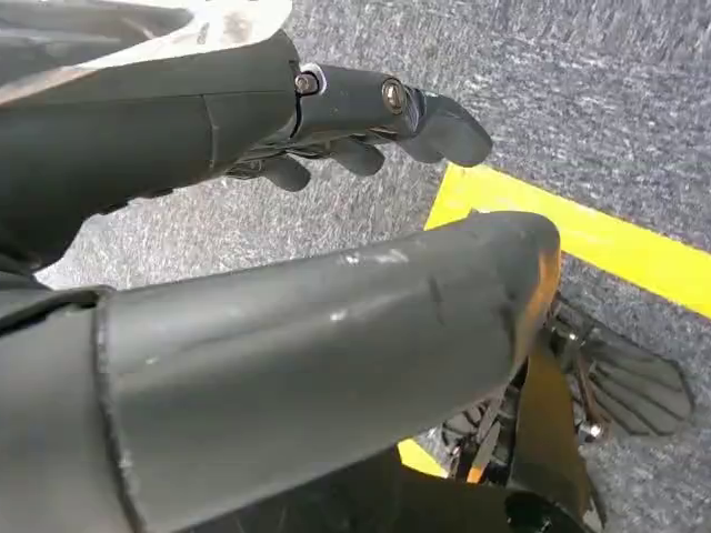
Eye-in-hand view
Input: Along the viewing direction, how far away is point x=466, y=88?
Output: Seen from the camera, point x=466, y=88 lies at a depth of 610 millimeters.
Input: Which one is closer to the lens, point x=441, y=37 or point x=594, y=198, in this image?
Output: Of point x=441, y=37 and point x=594, y=198, the camera is closer to point x=594, y=198.
Input: What is the distance between the camera and point x=626, y=403?
Output: From where the picture was taken, point x=626, y=403 is about 480 millimeters away.
